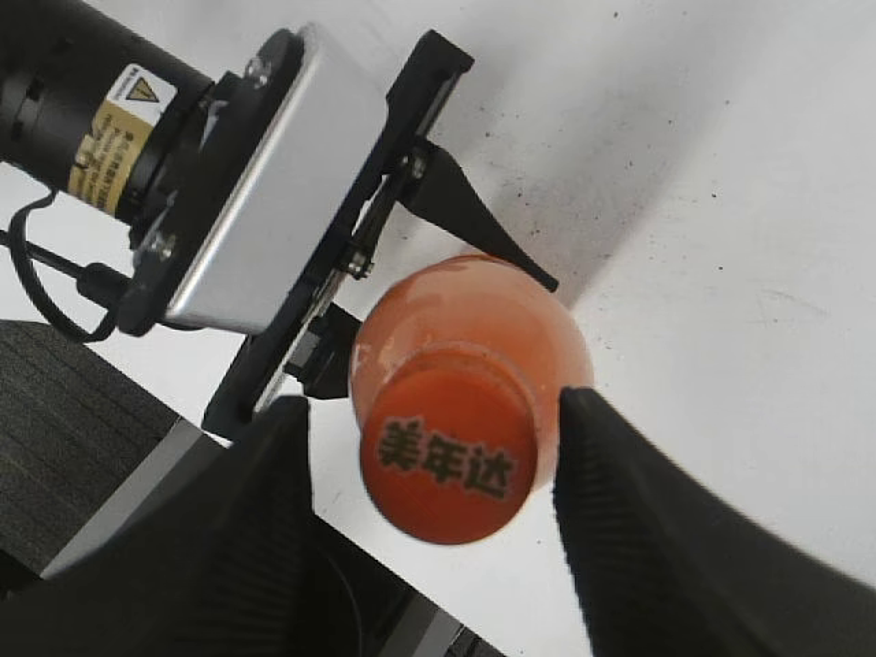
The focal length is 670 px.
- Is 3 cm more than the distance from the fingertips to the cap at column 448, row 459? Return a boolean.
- True
